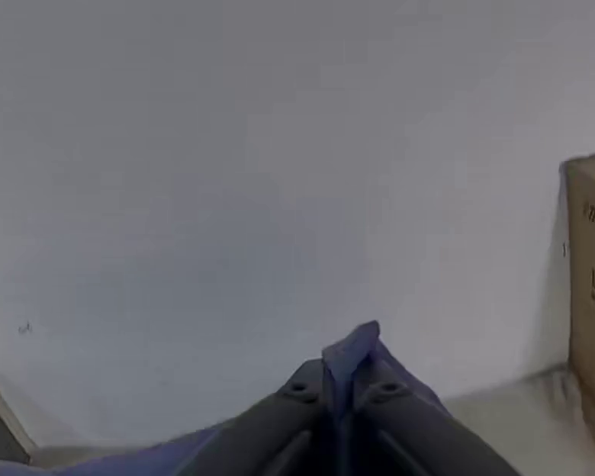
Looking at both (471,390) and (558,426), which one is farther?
(471,390)

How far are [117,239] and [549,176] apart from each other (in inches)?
33.70

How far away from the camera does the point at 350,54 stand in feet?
2.213

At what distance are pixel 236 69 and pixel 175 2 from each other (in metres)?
0.165

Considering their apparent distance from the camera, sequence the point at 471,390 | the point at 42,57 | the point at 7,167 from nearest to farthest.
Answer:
the point at 42,57 < the point at 7,167 < the point at 471,390

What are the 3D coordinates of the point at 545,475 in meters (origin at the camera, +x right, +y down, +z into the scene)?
(0.441, 0.461, 0.648)

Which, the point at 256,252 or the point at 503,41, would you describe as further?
the point at 256,252

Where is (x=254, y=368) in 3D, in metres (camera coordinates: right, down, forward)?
(-0.096, 0.282, 0.919)

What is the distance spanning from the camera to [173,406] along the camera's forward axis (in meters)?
0.979

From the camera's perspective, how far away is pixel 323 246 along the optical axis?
808mm

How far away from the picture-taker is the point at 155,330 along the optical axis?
90.1 centimetres

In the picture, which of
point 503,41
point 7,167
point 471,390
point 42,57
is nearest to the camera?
point 503,41

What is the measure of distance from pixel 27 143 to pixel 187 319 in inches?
19.28

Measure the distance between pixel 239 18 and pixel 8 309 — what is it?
2.831 ft

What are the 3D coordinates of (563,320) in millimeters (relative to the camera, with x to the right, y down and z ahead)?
(588, 200, 844)

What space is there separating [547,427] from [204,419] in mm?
766

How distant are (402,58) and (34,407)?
1.267m

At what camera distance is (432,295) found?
0.835m

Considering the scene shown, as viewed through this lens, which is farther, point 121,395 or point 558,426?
point 121,395

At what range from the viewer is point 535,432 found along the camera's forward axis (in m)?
0.746

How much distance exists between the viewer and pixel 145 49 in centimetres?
69.2

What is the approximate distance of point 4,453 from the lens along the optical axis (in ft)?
3.170

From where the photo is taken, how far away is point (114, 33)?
2.238 ft
